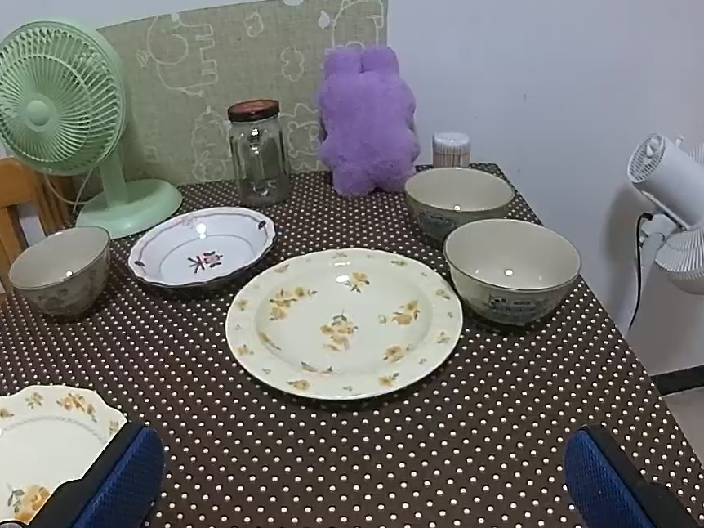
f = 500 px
If a printed copy of the photo were rotated by 180 degrees once, where would the green desk fan be, left or right? -> Right
Which direction should a lid resting on the purple plush toy be shifted in the image to cover the green desk fan instead, left or right? -> Left
